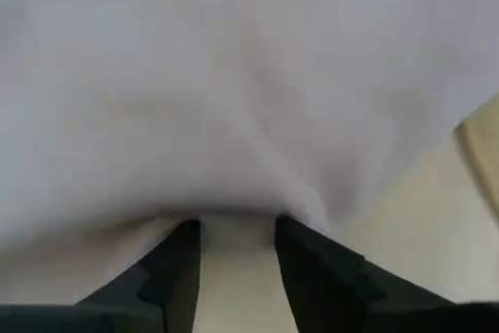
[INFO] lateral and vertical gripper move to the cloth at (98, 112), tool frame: 4.5cm left and 3.8cm up
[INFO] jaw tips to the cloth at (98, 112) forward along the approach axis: 1.0cm
